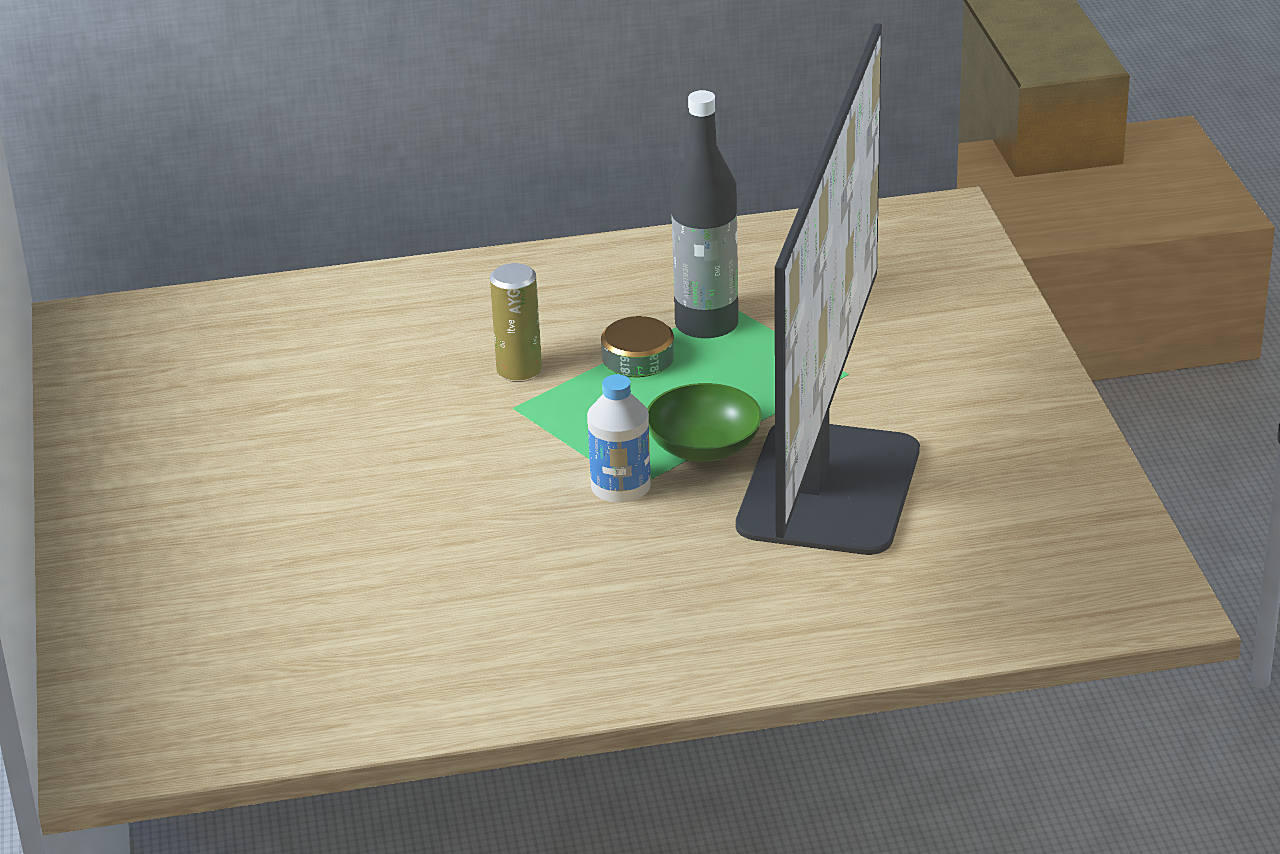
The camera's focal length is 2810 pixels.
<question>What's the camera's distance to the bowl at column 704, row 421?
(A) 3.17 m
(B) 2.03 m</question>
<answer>(A)</answer>
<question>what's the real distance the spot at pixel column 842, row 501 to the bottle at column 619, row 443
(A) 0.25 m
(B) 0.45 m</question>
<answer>(A)</answer>
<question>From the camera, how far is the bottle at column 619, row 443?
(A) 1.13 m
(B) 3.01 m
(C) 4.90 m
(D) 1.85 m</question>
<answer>(B)</answer>
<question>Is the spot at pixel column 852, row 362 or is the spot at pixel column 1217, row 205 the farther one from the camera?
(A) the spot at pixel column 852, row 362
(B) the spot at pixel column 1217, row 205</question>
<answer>(B)</answer>
